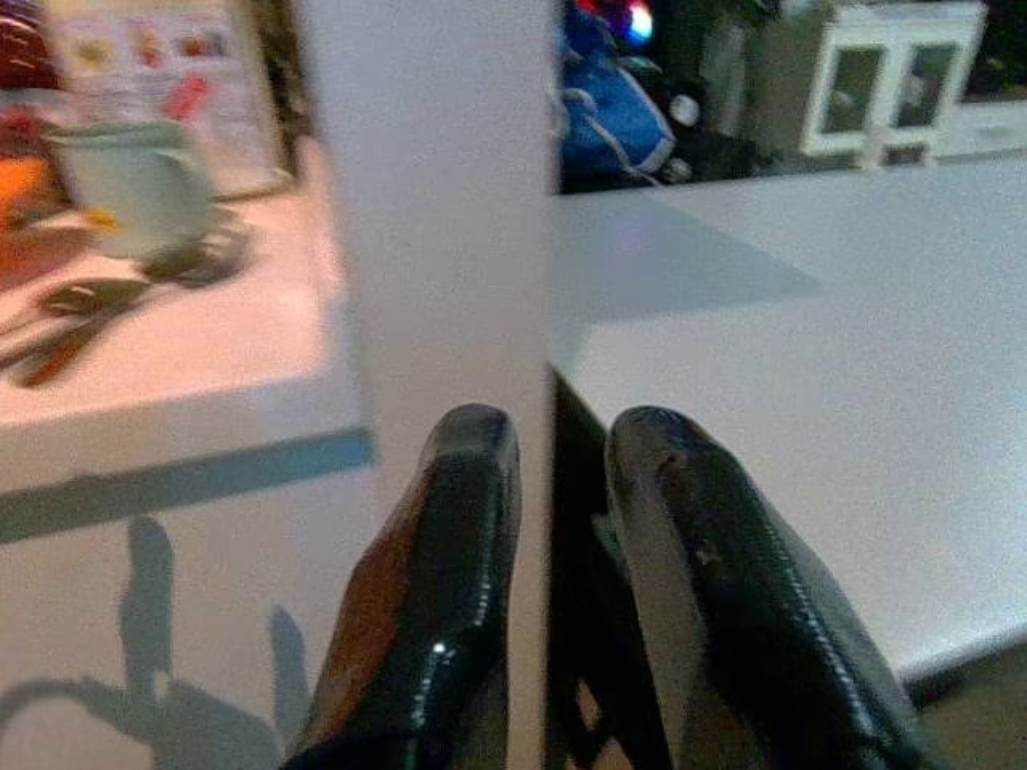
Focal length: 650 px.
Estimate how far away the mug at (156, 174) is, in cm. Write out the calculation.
True size: about 8.3 cm
Edge pixels: (79, 208), (198, 156)
Size in pixels = sqrt((198 - 79)^2 + (208 - 156)^2) = 130 px
Depth = focal length * true size / size in pixels = 650 * 8.3 / 130 = 41.5 cm
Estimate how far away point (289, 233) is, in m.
0.466
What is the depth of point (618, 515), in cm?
9.9
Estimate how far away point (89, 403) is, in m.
0.272
